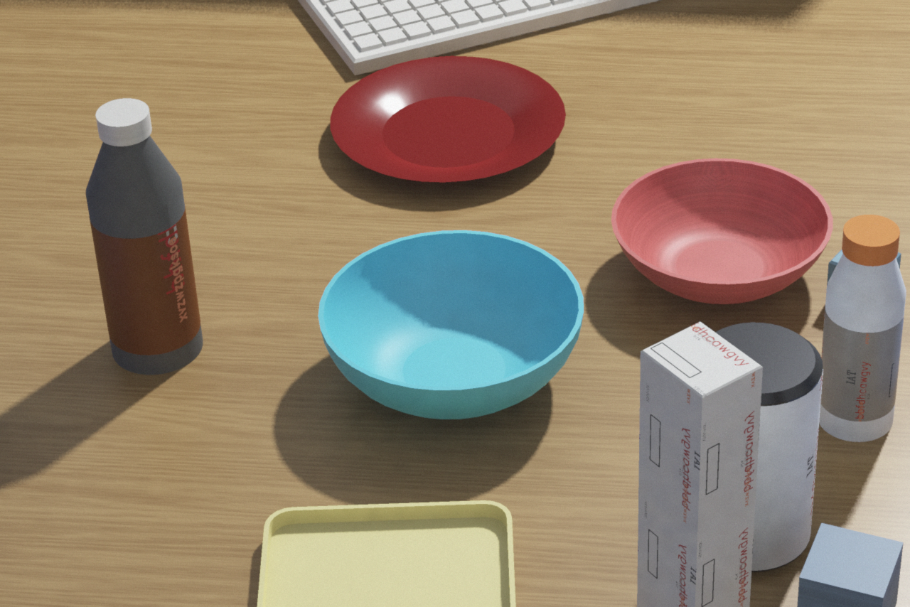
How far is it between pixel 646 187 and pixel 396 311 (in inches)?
7.31

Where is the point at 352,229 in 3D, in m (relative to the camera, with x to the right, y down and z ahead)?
(-0.067, -0.048, 1.455)

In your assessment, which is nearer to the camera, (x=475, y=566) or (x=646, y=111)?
(x=475, y=566)

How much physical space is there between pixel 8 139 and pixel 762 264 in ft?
1.75

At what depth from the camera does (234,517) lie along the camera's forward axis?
123.8cm

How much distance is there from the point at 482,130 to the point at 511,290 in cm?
21.1

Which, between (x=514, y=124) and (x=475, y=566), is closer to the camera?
(x=475, y=566)

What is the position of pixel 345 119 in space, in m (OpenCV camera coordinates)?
(-0.075, -0.126, 1.538)

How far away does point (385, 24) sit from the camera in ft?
5.36

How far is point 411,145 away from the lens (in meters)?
1.53

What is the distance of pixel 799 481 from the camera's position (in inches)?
45.44

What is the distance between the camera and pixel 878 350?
4.035ft

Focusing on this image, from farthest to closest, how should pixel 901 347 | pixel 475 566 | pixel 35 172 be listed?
pixel 35 172 > pixel 901 347 > pixel 475 566

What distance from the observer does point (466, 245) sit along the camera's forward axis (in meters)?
1.36

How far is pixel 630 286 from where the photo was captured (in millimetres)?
1395

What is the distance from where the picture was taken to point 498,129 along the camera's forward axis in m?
1.54

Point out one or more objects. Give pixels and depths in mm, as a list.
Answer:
- block [850,570]: 1125 mm
- bottle [863,332]: 1222 mm

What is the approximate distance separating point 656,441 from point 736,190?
1.332ft
